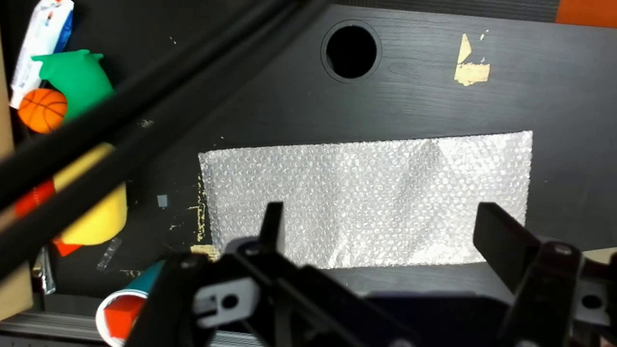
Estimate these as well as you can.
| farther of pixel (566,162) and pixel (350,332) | pixel (566,162) |
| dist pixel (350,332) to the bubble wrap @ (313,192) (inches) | 19.5 |
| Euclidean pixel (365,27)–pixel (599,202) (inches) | 18.8 |
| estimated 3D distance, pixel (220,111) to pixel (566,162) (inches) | 21.6 |
